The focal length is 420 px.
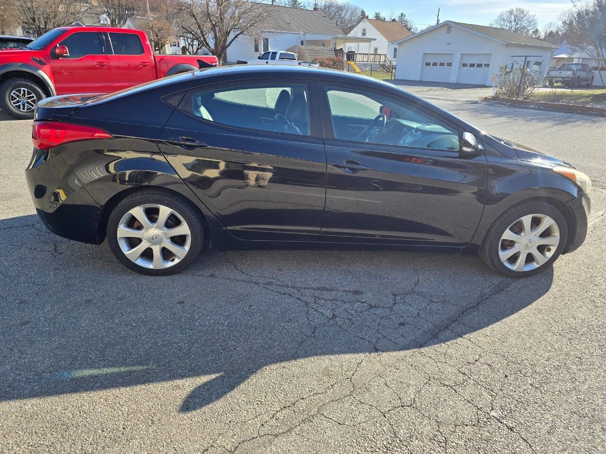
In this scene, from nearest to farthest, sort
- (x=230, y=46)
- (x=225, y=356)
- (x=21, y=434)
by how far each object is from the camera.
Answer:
(x=21, y=434), (x=225, y=356), (x=230, y=46)

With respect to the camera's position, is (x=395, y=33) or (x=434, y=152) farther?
(x=395, y=33)

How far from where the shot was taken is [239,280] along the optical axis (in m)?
3.46

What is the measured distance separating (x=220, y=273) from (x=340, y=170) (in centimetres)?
133

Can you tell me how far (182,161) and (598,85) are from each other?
1678 inches

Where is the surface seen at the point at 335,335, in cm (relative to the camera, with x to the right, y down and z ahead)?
(23, 74, 285)

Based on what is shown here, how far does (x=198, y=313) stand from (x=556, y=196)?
10.1ft

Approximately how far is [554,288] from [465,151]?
4.72 ft

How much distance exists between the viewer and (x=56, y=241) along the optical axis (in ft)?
12.9

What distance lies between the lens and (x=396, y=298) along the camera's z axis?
332 centimetres

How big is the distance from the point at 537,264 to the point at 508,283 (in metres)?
0.33

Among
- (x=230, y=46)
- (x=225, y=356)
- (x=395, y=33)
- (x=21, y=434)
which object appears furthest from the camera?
(x=395, y=33)

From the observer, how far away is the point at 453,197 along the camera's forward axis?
3.40m

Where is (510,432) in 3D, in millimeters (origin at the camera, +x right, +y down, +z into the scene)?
(1075, 1070, 2164)

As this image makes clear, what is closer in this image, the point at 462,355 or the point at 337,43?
the point at 462,355

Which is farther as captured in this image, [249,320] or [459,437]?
[249,320]

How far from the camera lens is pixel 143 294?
319 centimetres

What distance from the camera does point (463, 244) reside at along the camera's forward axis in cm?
360

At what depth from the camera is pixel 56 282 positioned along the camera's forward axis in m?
3.30

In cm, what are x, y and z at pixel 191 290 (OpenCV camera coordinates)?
(-88, 50, 328)

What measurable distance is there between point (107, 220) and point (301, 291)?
1662mm

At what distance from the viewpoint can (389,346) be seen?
109 inches

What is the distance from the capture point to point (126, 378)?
2.39 metres
